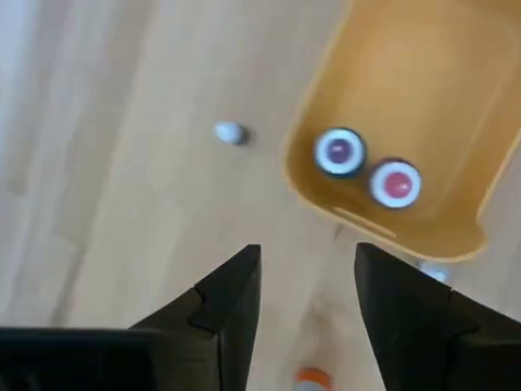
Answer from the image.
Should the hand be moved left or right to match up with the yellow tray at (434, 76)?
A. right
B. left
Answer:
A
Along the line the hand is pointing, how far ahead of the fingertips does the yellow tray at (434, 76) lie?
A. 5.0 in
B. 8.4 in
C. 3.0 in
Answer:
B
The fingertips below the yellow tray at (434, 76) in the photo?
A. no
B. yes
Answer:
B
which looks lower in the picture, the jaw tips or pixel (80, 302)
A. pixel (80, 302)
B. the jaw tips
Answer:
A
